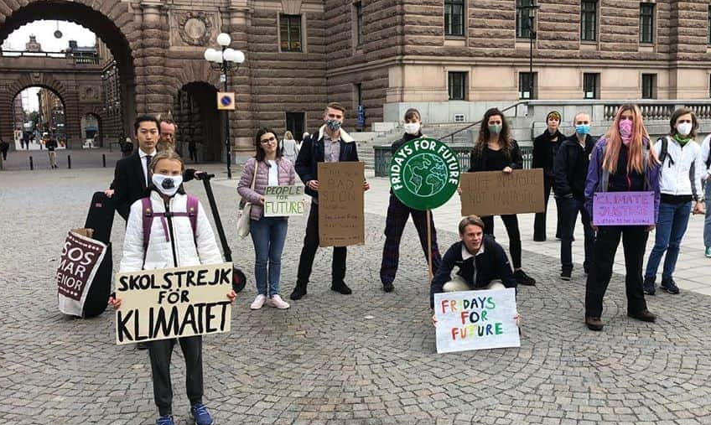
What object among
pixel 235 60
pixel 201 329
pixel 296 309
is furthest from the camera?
pixel 235 60

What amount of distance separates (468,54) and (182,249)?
29792mm

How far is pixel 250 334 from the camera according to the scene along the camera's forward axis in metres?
6.62

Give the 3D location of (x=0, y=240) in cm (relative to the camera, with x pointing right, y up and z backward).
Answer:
(-627, -49, -1256)

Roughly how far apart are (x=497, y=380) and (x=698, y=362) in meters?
1.70

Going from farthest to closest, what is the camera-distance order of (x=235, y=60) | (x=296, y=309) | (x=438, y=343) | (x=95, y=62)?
(x=95, y=62)
(x=235, y=60)
(x=296, y=309)
(x=438, y=343)

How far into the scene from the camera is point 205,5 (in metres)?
34.1

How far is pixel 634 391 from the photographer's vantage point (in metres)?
4.93

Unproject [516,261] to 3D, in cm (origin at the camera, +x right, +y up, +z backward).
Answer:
(198, -61, -840)

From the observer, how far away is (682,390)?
4939 mm

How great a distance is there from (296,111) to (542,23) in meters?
13.6

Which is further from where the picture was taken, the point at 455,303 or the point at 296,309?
the point at 296,309

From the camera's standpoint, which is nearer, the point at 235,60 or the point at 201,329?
the point at 201,329

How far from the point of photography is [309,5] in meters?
37.0

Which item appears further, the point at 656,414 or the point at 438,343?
the point at 438,343

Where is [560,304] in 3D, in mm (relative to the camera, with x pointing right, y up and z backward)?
(2199, -989, -7308)

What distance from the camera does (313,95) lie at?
37.8 metres

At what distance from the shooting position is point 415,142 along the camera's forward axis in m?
7.57

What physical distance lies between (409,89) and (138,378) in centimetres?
2723

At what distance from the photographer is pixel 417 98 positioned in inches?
1250

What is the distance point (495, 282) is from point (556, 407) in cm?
160

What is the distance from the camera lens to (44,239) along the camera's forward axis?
12.6 metres

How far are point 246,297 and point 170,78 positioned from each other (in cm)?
2812
